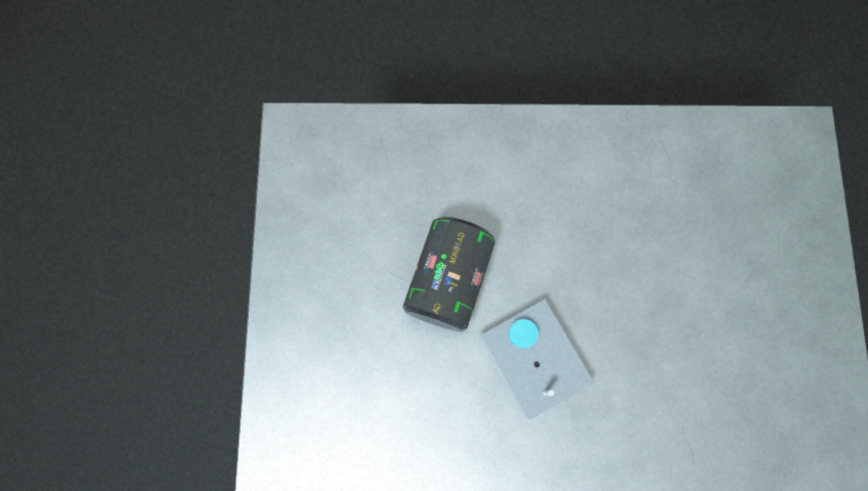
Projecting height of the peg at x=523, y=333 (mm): 9 mm
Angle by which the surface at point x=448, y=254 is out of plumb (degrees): 80 deg
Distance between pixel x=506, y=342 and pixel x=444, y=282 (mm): 103 mm
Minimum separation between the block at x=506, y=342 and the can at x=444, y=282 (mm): 18 mm
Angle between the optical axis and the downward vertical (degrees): 13 deg
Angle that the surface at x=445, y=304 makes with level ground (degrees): 12 deg
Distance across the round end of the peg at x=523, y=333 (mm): 31 mm
